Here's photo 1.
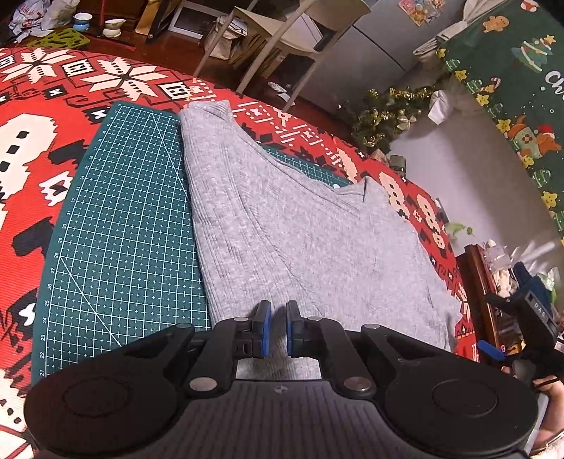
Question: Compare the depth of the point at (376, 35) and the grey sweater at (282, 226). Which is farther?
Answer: The point at (376, 35).

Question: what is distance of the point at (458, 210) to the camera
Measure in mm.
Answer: The camera is 1050 mm from the point at (458, 210).

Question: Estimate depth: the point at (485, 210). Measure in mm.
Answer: Its depth is about 916 mm.

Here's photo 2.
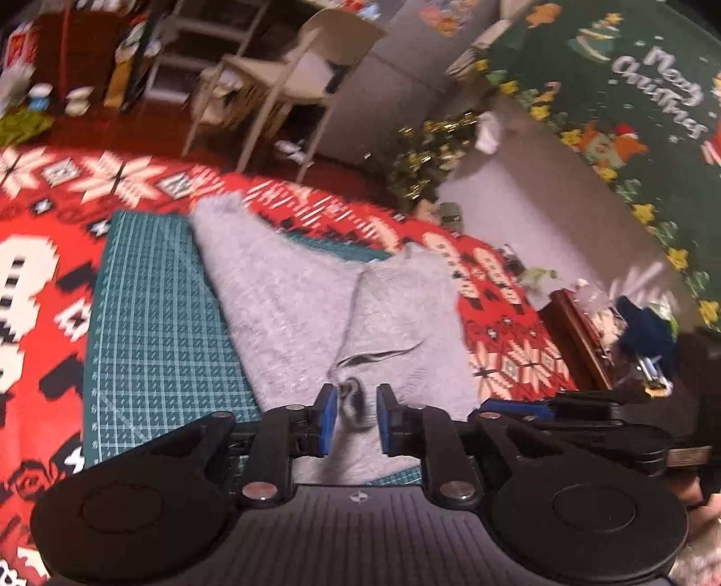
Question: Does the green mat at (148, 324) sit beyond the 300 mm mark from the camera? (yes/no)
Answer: no

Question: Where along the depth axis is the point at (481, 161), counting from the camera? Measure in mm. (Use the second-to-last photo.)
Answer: About 936 mm from the camera.

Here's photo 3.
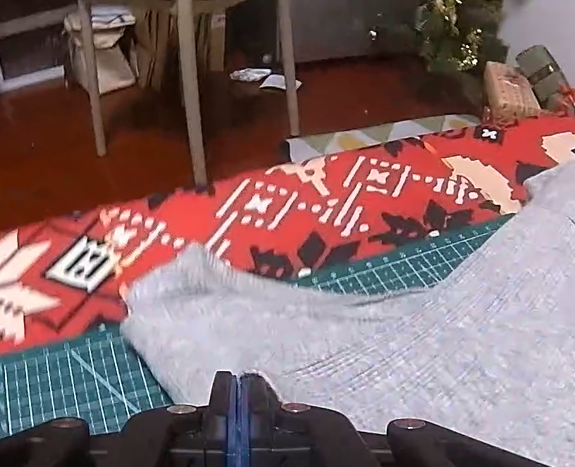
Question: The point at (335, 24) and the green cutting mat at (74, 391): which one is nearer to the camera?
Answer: the green cutting mat at (74, 391)

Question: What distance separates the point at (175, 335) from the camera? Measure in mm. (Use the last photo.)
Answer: I'd say 193 mm.

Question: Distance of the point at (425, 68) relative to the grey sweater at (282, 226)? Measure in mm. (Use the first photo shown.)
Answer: The distance is about 1587 mm.

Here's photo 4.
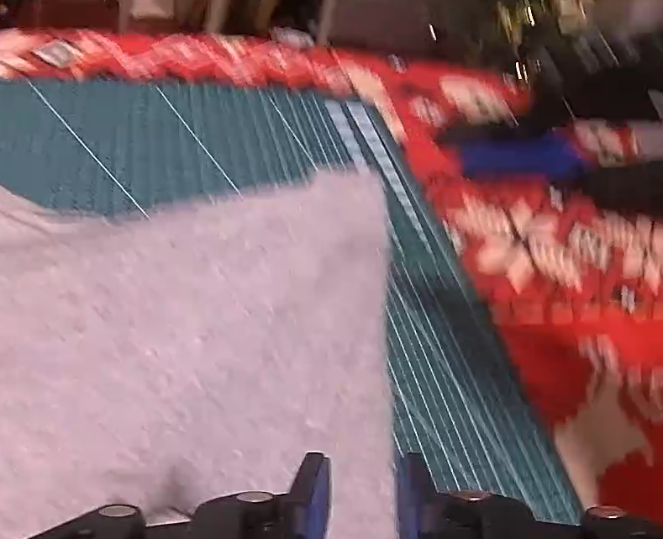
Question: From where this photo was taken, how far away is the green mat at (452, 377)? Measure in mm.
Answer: 286 mm, roughly.

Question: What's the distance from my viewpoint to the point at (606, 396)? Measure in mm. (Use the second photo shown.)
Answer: Looks like 216 mm.

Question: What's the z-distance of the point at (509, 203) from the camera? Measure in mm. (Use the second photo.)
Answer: I'd say 1272 mm.

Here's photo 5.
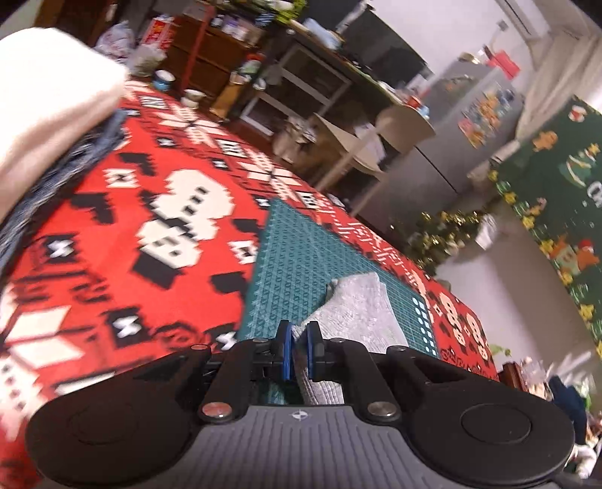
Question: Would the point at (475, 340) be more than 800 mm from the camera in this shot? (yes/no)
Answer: no

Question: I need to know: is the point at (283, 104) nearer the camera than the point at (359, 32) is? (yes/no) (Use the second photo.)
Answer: no

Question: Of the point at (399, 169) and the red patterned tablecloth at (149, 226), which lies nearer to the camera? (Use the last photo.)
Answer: The red patterned tablecloth at (149, 226) is nearer the lens.

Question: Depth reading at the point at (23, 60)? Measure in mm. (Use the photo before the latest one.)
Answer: It's about 411 mm away.

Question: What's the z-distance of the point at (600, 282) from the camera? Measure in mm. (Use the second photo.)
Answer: Roughly 950 mm from the viewpoint.

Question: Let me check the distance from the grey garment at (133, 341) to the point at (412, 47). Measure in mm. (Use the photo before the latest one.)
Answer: My estimate is 1781 mm.

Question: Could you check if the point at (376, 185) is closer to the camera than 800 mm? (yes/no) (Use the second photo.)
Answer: no

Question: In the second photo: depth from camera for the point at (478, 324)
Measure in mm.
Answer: About 401 mm from the camera.

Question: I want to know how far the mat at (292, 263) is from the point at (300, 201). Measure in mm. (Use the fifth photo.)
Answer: About 128 mm, straight-line.

